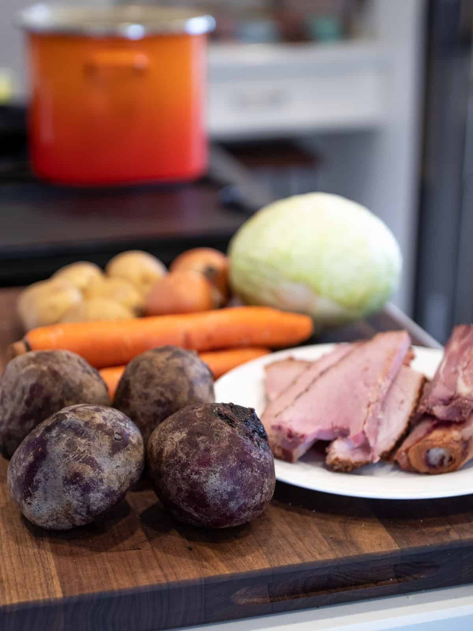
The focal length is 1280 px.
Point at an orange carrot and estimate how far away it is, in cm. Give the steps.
Pixel: (172, 332)
Edges: (10, 350), (310, 324)
Size in pixels = sqrt((310 - 10)**2 + (350 - 324)**2) = 301 px
True size ~ 24.4 cm
Distance from the camera = focal length * true size / size in pixels = 1280 * 24.4 / 301 = 103.8 cm
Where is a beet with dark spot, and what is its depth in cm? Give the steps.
Pixel: (213, 465)
Edges: (161, 424), (265, 506)
Size in pixels = sqrt((265 - 161)**2 + (506 - 424)**2) = 132 px
True size ~ 8.3 cm
Distance from the camera = focal length * true size / size in pixels = 1280 * 8.3 / 132 = 80.5 cm
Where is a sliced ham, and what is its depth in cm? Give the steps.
Pixel: (337, 398)
Edges: (271, 447), (410, 342)
Size in pixels = sqrt((410 - 271)**2 + (447 - 342)**2) = 174 px
True size ~ 12.0 cm
Distance from the camera = focal length * true size / size in pixels = 1280 * 12.0 / 174 = 88.3 cm
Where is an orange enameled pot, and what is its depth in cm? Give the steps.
Pixel: (116, 93)
Edges: (20, 23), (205, 156)
Size in pixels = sqrt((205 - 20)**2 + (156 - 23)**2) = 228 px
True size ~ 25.2 cm
Distance from the camera = focal length * true size / size in pixels = 1280 * 25.2 / 228 = 141.5 cm
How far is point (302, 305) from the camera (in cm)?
108.2
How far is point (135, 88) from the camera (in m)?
1.40
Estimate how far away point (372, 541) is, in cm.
81.3
